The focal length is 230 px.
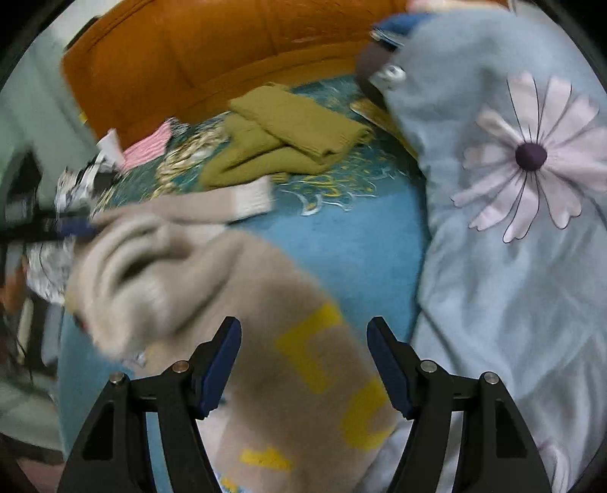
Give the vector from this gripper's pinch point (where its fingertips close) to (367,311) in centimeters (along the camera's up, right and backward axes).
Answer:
(-1.1, 6.0, -8.0)

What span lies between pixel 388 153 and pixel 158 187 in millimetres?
465

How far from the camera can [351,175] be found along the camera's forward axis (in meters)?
0.31

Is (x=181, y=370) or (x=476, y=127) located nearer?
(x=181, y=370)

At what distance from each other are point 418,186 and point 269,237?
207 millimetres

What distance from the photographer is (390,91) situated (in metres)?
0.22

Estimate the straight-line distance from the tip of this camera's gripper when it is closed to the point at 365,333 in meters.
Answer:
0.10

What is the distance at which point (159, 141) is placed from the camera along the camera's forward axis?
53.8cm

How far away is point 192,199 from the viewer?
281 mm

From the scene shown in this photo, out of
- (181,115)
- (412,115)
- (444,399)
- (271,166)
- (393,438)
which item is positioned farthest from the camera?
(181,115)

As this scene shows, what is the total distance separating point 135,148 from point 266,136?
0.60 m

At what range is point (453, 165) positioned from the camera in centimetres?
17.9

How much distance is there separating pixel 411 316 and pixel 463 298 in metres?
0.06

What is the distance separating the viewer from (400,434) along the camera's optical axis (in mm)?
123

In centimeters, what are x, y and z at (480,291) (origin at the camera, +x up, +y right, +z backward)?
(-2.4, 13.5, -13.6)

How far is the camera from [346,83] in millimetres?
481

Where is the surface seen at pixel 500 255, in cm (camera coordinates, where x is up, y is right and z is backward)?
(0.4, 15.1, -12.8)

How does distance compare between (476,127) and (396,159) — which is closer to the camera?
(476,127)

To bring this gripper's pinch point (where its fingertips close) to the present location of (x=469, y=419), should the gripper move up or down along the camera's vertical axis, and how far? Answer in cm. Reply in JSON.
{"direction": "down", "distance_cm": 2.1}

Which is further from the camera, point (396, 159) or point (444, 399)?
point (396, 159)

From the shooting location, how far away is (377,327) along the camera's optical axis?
0.322 ft

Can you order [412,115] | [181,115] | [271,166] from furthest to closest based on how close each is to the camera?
[181,115], [271,166], [412,115]

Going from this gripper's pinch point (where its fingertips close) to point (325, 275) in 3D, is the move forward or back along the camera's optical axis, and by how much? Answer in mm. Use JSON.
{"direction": "forward", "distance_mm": 110}

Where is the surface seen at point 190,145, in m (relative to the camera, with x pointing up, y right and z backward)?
(0.294, -0.283, -0.491)

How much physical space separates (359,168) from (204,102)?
0.56 metres

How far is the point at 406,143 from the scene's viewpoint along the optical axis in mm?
313

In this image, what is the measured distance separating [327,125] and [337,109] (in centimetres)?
13.8
